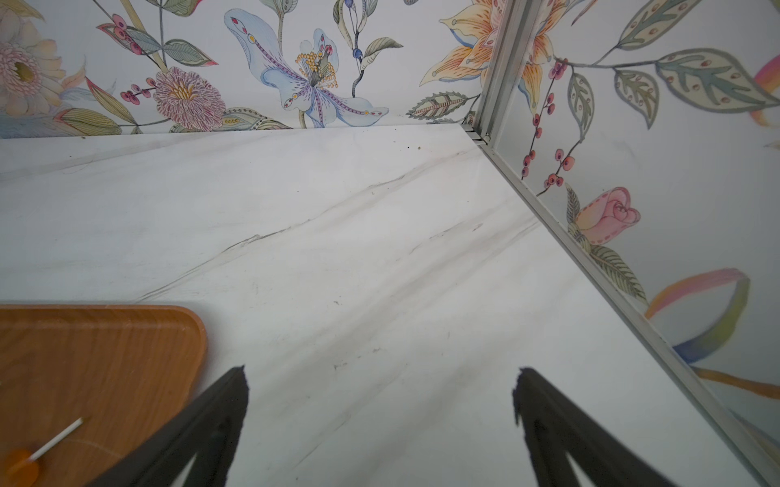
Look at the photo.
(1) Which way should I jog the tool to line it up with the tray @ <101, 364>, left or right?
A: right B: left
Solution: B: left
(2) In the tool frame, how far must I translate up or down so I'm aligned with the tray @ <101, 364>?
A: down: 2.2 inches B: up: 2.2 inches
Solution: A: down: 2.2 inches
